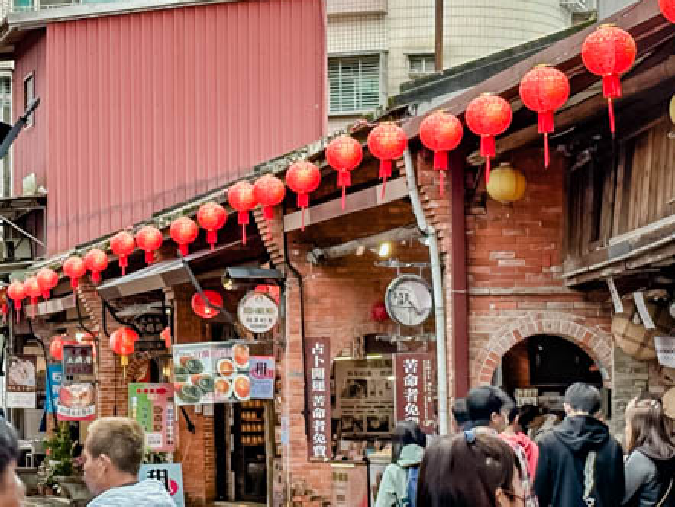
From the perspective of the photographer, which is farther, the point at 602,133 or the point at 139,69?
the point at 139,69

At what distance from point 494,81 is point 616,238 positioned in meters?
1.90

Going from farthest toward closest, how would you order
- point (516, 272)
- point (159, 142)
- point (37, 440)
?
1. point (37, 440)
2. point (159, 142)
3. point (516, 272)

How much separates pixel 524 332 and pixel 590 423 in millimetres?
6650

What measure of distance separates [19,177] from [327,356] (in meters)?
16.4

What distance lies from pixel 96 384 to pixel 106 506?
21.8 meters

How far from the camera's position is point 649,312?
14.7m

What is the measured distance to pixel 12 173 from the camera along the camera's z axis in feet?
112

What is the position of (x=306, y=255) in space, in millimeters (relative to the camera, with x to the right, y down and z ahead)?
(-370, 28, 19146)

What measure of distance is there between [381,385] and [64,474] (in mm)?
12079

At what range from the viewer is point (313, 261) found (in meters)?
19.1

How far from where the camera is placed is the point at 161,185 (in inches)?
1161

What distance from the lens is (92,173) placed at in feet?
98.4

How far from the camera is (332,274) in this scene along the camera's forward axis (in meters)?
19.0

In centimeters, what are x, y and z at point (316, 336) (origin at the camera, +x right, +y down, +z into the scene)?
(-24, 97, 1881)

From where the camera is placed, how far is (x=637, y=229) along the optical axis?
13.4m

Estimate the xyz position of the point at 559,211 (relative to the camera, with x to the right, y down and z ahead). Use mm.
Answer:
(2170, -409, 15872)

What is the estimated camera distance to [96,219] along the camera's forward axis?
29.9 meters

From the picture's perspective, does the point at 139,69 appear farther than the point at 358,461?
Yes

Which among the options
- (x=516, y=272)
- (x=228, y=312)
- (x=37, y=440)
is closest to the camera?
(x=516, y=272)

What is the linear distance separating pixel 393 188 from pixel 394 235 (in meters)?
1.20

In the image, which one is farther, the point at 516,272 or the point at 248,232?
the point at 248,232

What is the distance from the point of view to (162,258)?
23.0m
